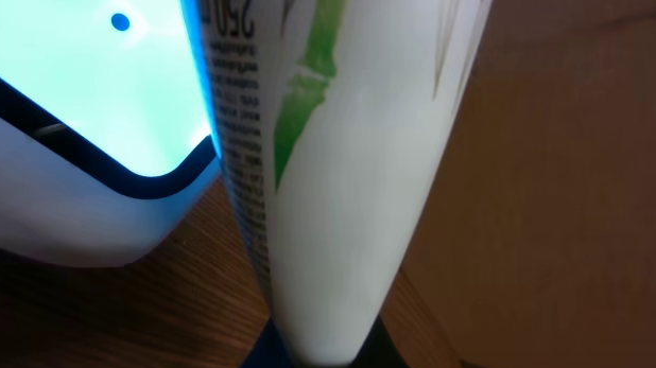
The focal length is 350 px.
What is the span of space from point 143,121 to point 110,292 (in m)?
0.092

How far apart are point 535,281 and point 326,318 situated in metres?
0.348

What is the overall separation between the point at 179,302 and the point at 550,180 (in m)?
0.243

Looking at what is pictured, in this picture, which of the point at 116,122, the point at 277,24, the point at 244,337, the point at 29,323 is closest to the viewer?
the point at 277,24

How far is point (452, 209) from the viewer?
0.974 ft

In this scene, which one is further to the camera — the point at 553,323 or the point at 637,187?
the point at 553,323

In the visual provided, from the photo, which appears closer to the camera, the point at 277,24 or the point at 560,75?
the point at 277,24

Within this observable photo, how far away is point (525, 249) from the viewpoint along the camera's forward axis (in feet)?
0.996

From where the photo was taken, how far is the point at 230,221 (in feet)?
0.646

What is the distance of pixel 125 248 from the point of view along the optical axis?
0.097 metres

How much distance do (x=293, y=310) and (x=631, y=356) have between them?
19.45 inches

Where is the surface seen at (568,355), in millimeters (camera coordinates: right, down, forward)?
(307, 220, 441)

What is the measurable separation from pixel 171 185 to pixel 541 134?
8.37 inches

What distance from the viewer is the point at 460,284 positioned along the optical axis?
39.3cm

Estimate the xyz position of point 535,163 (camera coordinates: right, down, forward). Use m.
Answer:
(0.138, -0.014, 0.229)

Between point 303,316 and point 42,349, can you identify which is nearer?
point 303,316

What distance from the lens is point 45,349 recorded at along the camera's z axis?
12.6 centimetres

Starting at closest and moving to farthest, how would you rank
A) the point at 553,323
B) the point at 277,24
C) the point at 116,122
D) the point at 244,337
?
the point at 277,24 → the point at 116,122 → the point at 244,337 → the point at 553,323

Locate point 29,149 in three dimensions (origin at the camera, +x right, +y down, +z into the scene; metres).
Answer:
(-0.065, -0.008, 0.073)

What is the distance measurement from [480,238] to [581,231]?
76mm

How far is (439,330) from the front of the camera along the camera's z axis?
50.2 centimetres

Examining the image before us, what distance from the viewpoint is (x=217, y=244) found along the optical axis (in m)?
0.189

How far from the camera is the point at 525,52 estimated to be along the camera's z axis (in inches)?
7.06
